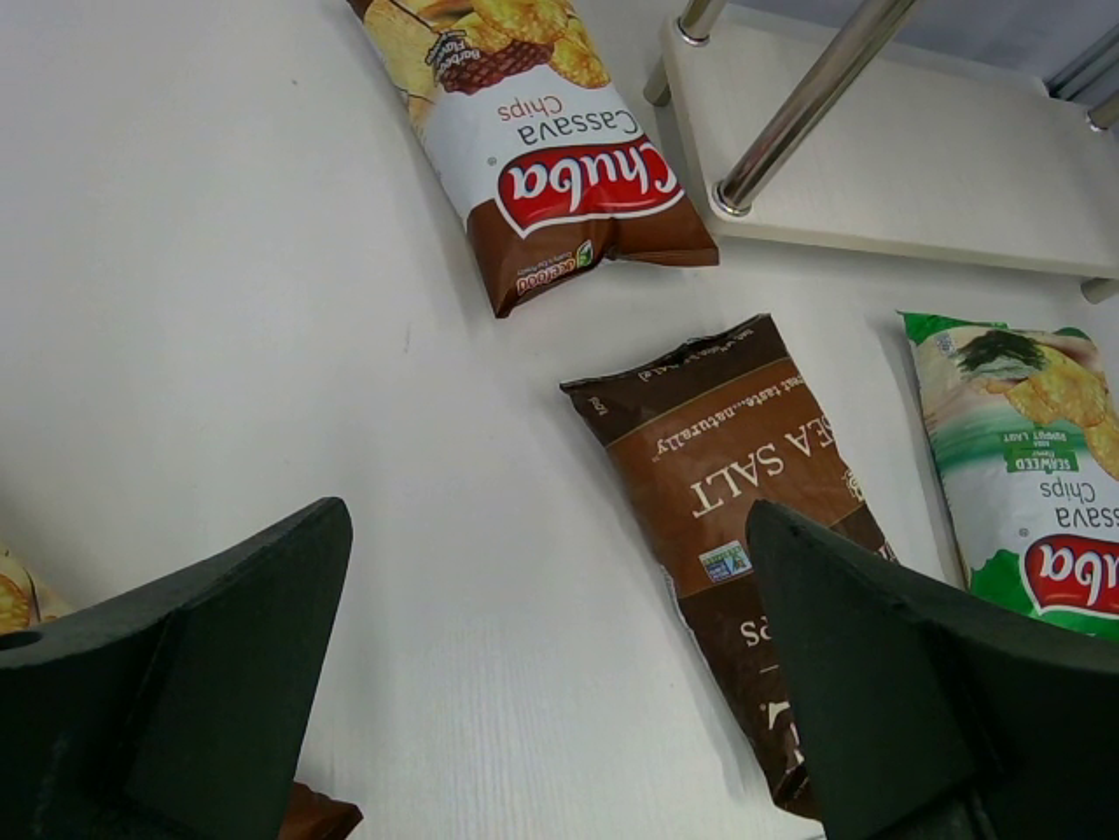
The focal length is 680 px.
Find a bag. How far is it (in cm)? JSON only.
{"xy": [556, 184], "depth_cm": 41.5}
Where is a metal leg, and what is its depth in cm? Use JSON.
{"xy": [778, 139], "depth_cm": 40.9}
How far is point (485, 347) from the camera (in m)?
0.44
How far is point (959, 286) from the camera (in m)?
0.62
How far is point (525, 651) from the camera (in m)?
0.38
